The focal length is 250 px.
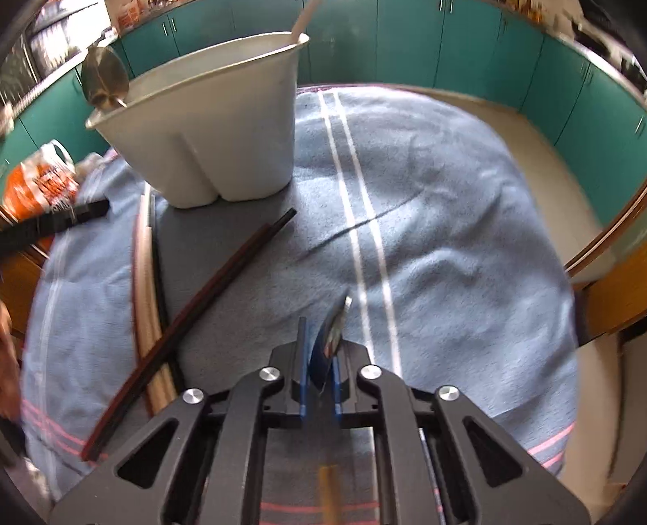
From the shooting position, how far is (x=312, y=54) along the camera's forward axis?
1.05 metres

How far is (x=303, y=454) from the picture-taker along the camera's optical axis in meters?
0.10

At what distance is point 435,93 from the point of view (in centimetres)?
122.1

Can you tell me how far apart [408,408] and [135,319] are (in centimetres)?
17.0

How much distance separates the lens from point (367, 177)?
0.17 metres

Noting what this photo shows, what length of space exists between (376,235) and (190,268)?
12.1 centimetres

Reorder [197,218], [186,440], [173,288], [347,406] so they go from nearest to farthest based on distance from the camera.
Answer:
[186,440] < [347,406] < [173,288] < [197,218]

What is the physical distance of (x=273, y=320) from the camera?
133mm

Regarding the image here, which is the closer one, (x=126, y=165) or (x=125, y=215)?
(x=125, y=215)

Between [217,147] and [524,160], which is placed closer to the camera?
[217,147]

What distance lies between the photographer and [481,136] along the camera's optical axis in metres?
0.18

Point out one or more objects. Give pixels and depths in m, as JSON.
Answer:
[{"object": "blue striped cloth", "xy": [447, 241], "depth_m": 0.143}, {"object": "white utensil holder", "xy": [209, 130], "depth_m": 0.108}, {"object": "spoon", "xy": [335, 329], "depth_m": 0.101}]

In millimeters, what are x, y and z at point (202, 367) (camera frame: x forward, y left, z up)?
(122, 68, -59)

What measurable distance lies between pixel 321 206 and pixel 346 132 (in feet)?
0.23

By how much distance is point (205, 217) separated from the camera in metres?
0.17

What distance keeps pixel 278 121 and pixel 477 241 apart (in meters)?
0.14

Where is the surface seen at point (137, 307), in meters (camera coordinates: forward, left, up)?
(0.138, 0.128, -0.032)

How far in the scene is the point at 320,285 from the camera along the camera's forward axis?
0.14m
